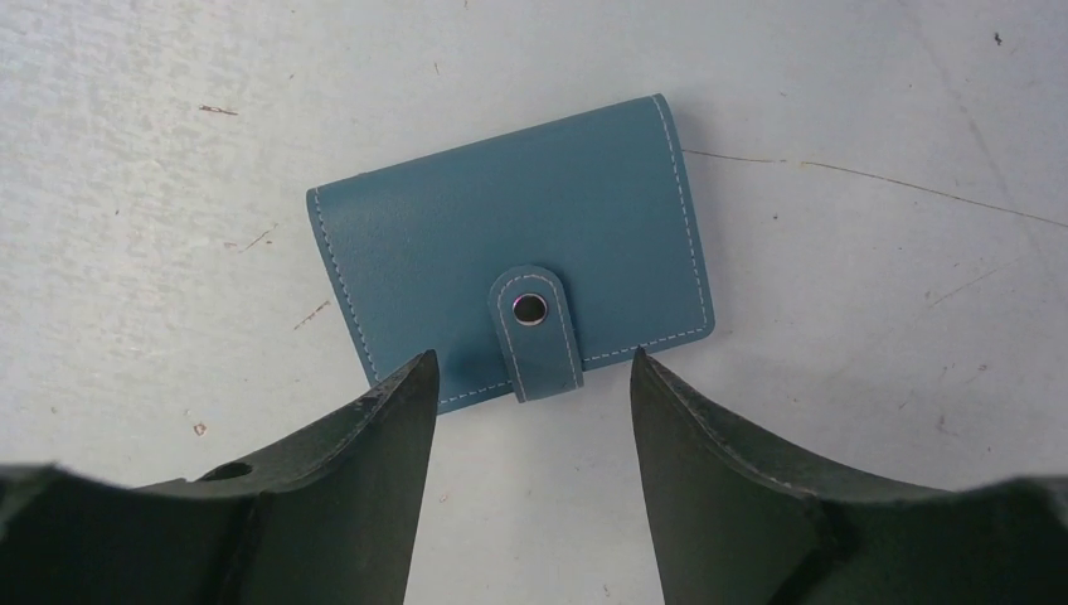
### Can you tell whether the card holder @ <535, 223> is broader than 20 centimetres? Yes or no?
no

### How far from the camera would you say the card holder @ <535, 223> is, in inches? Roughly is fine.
Roughly 6 inches from the viewpoint.

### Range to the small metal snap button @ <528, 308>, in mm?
Its depth is about 154 millimetres.

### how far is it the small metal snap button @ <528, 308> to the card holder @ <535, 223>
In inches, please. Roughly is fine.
Somewhere around 1 inch.

